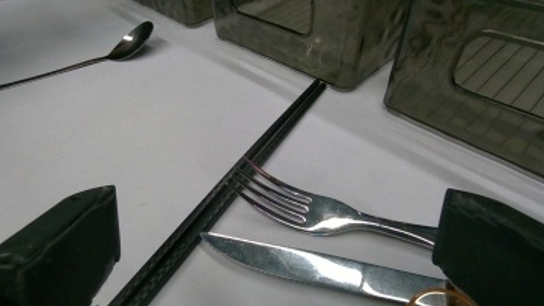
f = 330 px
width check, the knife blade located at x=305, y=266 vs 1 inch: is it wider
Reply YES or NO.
NO

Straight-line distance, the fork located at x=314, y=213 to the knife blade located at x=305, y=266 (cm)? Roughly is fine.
Roughly 3 centimeters.

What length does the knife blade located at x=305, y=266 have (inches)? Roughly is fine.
Roughly 4 inches.

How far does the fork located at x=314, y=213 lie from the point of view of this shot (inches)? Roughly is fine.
The fork located at x=314, y=213 sits about 6 inches away.

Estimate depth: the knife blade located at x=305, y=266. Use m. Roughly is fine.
0.15 meters or so.

